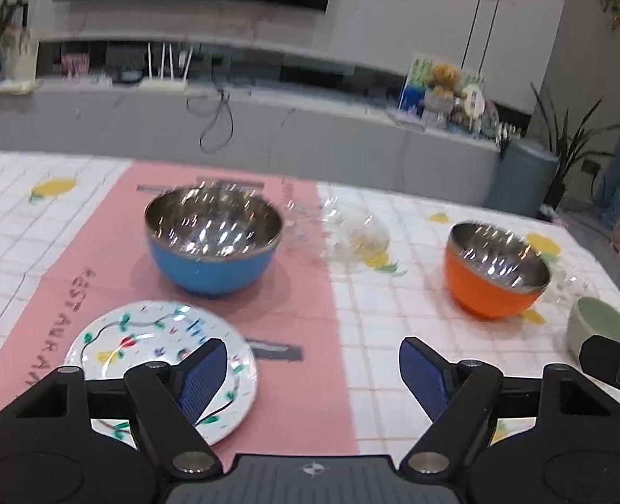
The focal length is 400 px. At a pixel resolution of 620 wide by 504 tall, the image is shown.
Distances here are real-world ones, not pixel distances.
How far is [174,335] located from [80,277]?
13.0 cm

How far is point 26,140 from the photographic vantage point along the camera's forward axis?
55.34 inches

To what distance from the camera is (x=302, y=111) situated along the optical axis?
4.962ft

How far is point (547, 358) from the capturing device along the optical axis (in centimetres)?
37.9

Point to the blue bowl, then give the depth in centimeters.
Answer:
[214, 241], 38.4 centimeters

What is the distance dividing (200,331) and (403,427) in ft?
0.60

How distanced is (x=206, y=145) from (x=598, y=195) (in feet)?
7.81

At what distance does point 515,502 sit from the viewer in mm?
46

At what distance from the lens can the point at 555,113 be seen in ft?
5.81

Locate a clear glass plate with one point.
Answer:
(354, 236)

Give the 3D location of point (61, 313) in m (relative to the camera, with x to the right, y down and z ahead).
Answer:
(-0.224, 0.055, 0.308)

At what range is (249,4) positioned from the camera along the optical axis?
1.47 m

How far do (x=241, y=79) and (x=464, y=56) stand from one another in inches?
41.59

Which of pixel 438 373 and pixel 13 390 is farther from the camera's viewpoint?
pixel 13 390

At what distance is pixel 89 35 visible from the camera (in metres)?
1.44

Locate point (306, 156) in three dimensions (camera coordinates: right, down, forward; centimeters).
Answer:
(-1.5, -39.1, 160.8)

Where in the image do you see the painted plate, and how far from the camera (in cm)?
(150,348), 29.7 cm

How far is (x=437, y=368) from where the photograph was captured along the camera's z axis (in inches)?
4.28

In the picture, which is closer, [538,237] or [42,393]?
[42,393]

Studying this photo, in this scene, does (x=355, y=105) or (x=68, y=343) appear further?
(x=355, y=105)

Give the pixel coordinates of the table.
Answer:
(381, 316)
